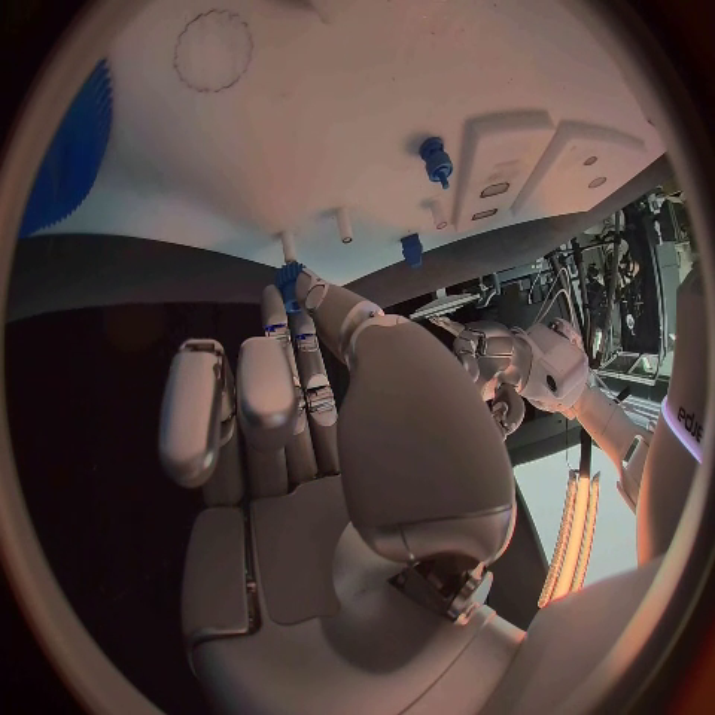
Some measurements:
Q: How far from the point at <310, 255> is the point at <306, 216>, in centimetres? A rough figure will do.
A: 6cm or so.
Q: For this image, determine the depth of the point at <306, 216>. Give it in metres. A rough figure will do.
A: Depth: 0.12m.
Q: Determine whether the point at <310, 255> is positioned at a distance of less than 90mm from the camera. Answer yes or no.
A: No
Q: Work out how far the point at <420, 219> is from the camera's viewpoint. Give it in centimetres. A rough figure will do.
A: The point at <420, 219> sits about 16cm away.
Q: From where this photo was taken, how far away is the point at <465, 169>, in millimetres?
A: About 92mm.
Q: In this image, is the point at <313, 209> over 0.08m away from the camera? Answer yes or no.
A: Yes
